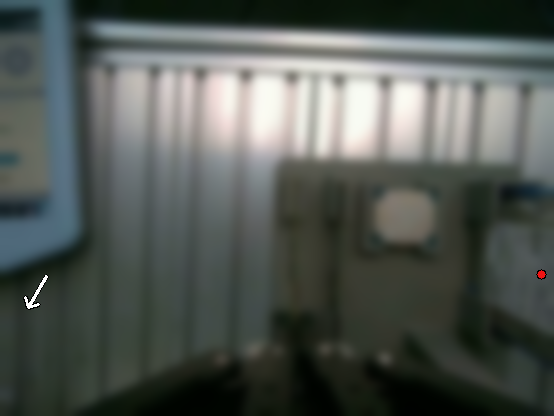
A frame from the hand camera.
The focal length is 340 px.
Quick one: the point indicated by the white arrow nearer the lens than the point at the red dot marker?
Nope.
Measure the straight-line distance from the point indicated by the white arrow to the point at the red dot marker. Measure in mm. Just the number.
405
